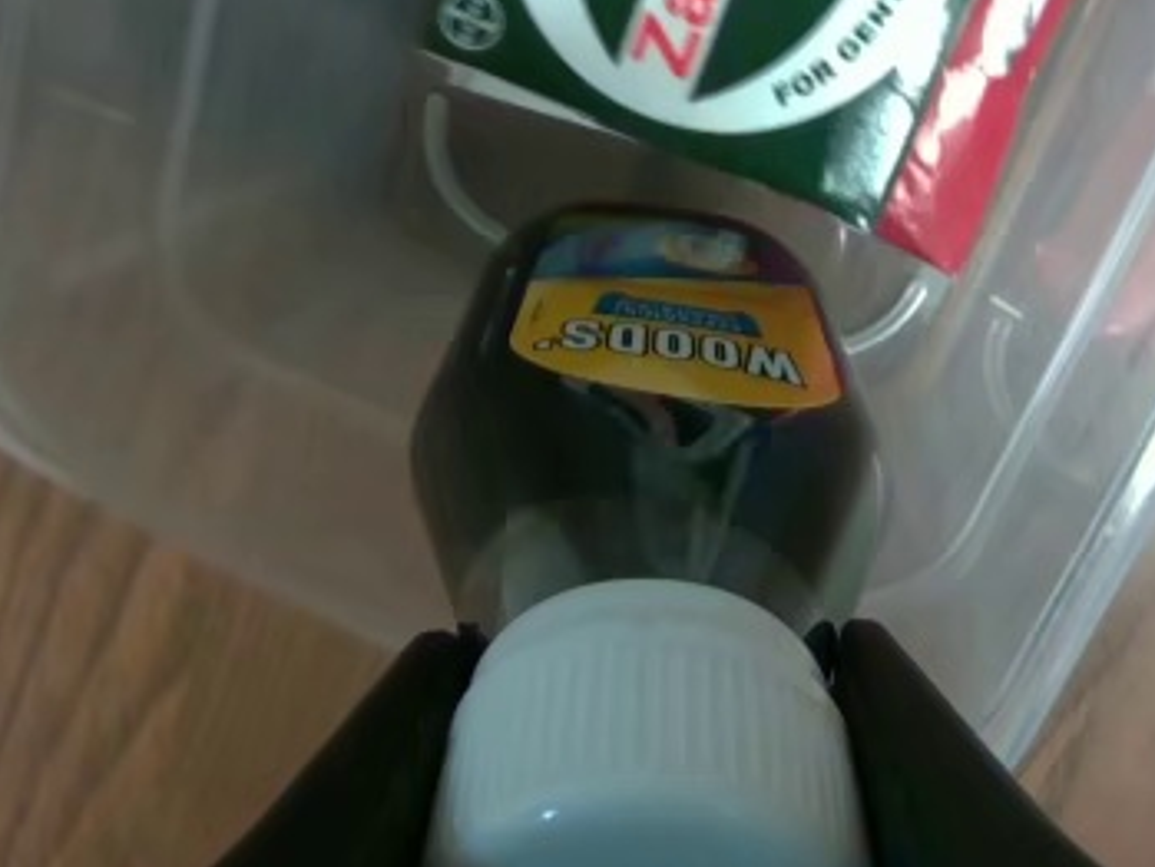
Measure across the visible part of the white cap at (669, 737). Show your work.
Physical size ≈ 2.8 cm
Edge pixels: (451, 737), (845, 737)
Size in the image = 845 - 451 = 394 px
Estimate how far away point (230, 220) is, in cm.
22.7
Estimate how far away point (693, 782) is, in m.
0.067
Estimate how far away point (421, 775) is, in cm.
7.2
